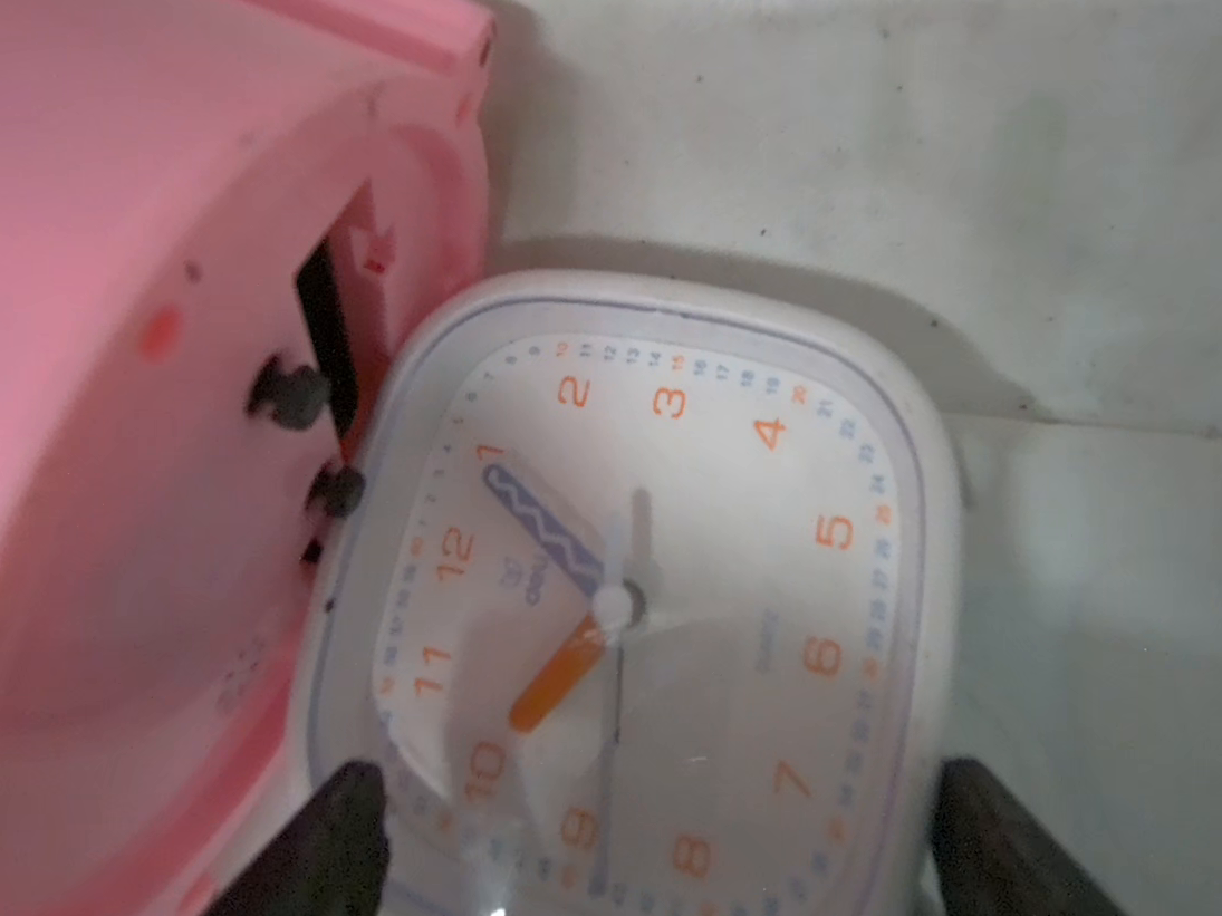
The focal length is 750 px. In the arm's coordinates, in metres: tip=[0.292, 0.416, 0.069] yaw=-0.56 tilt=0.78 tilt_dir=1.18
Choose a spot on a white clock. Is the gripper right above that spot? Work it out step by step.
White clock: at (643, 629)
Spot straight below the gripper: (648, 788)
Offset right in the picture ≈ -0.001 m
Offset up in the picture ≈ 0.020 m
Picture right, in the arm's axes = (cos(yaw), sin(yaw)) = (cos(-0.56), sin(-0.56)) = (0.847, -0.531)
Picture up, in the arm's axes = (-sin(yaw), cos(yaw)) = (0.531, 0.847)
Move = offset right × picture right + offset up × picture up = -0.001 × (0.847, -0.531) + 0.020 × (0.531, 0.847) = (0.010, 0.017) m
Goal = tip + move = (0.292, 0.416) + (0.010, 0.017) = (0.302, 0.433) m
Distance to move = √(0.010² + 0.017²) = 0.01972 m
Lined up (within 0.02 m)? 0.01972 < 0.02, so yes
